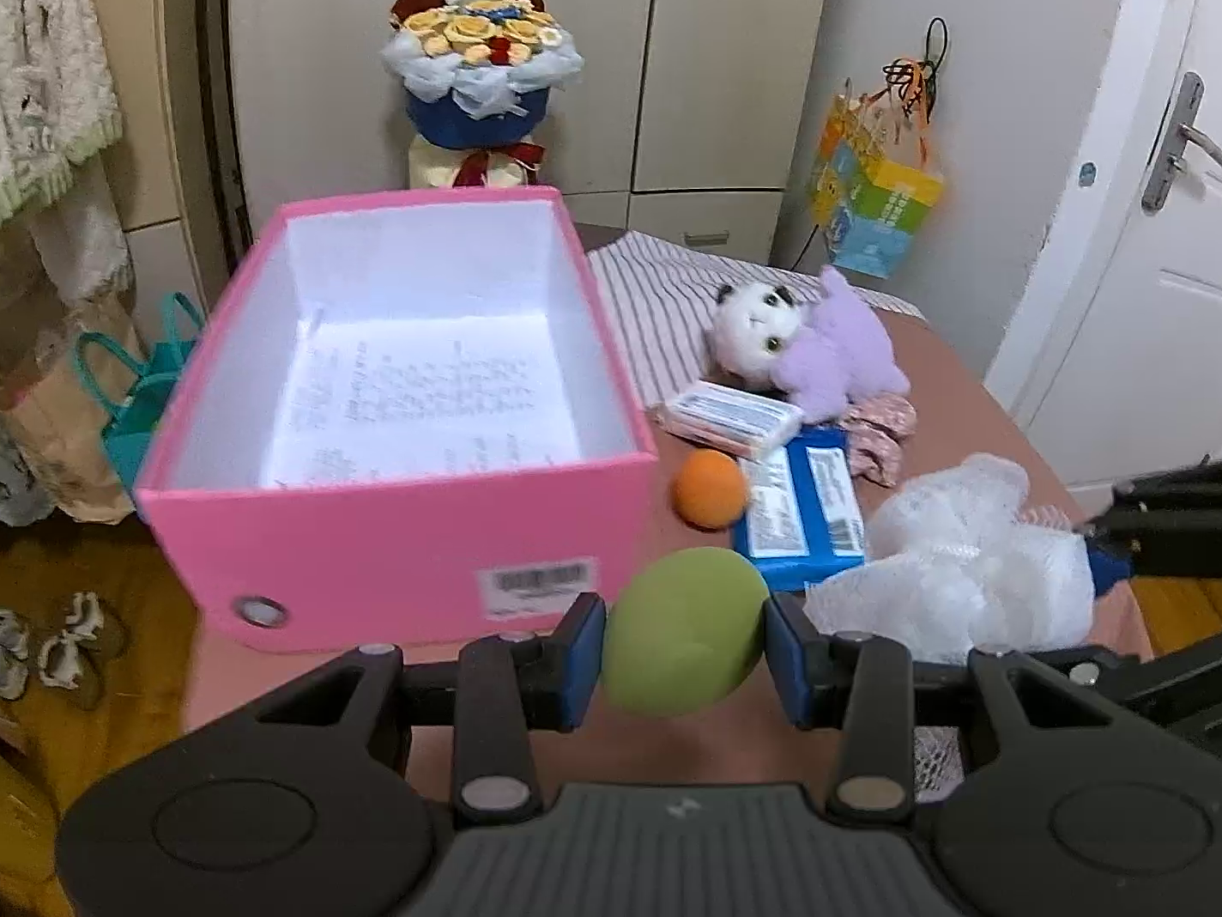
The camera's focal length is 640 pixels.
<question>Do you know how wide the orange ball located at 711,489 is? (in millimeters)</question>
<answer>It measures about 43 mm.</answer>
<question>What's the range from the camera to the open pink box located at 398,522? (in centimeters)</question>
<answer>It's 21.1 cm away.</answer>
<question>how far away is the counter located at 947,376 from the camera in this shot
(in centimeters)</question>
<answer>Its depth is about 52.9 cm.</answer>
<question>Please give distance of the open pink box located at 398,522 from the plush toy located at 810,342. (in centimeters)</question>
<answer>The distance is about 27.4 cm.</answer>
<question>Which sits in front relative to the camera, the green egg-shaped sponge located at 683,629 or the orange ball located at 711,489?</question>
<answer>The green egg-shaped sponge is closer.</answer>
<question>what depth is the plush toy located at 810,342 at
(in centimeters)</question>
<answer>Approximately 39.2 cm.</answer>
